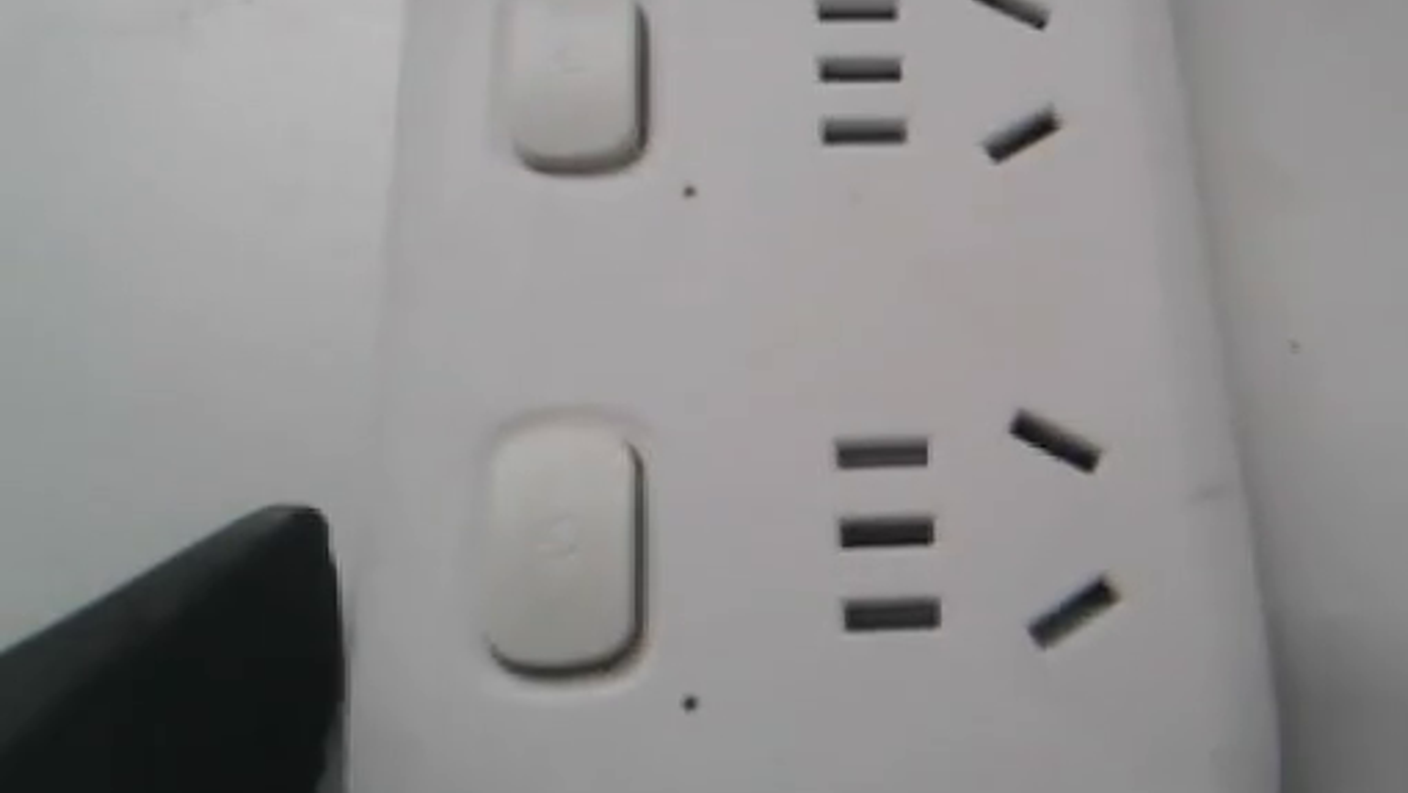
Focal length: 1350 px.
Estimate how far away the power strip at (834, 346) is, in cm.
10.7
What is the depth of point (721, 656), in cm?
9.8
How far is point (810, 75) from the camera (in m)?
0.12
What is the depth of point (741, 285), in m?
0.11
